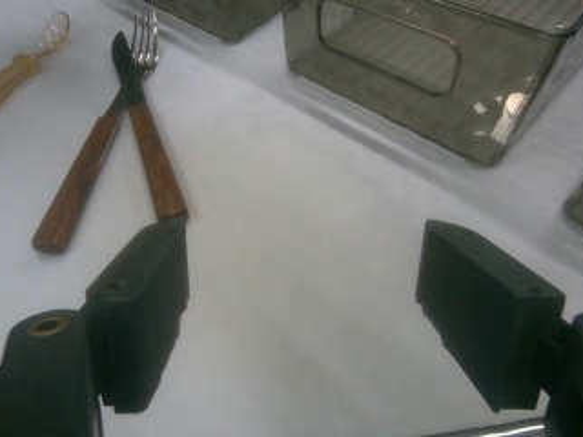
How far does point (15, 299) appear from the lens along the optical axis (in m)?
0.186

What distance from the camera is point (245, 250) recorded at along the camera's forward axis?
19.6 cm

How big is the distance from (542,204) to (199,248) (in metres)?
0.172

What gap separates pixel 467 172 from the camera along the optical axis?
21.6 centimetres

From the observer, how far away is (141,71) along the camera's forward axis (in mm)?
281

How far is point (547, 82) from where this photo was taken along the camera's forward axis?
7.07 inches

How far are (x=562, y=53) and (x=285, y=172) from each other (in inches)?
5.23

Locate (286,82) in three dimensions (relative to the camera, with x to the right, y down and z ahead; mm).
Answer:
(-3, -92, 268)

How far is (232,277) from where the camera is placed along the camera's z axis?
188 mm

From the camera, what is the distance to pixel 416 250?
0.192 m

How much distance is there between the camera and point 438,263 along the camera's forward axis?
9.4 cm

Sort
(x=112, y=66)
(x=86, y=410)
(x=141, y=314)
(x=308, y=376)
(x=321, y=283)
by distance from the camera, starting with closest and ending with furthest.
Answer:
1. (x=86, y=410)
2. (x=141, y=314)
3. (x=308, y=376)
4. (x=321, y=283)
5. (x=112, y=66)

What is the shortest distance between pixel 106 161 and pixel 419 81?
7.26 inches

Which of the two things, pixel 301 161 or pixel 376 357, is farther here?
pixel 301 161

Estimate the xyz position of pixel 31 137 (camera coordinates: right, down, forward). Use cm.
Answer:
(-17.3, -5.4, 25.1)

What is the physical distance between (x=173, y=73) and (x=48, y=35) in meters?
0.138

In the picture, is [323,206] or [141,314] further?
[323,206]
